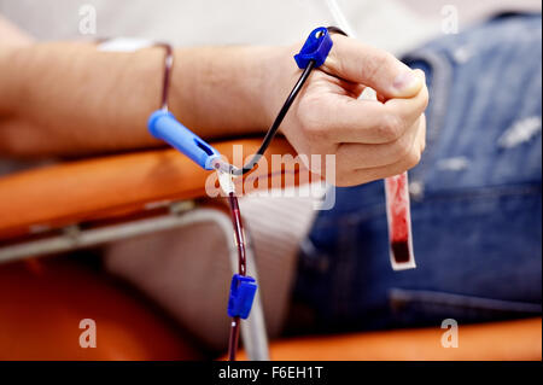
Quick check: how far is the ripped jeans at 447,200 from the medical tubing at 240,269? 24.5 centimetres.
I'm curious how wide the medical tubing at 240,269 is. 0.5 centimetres.
Next: the ripped jeans at 447,200 or the medical tubing at 240,269, which is closer to the camera? The medical tubing.
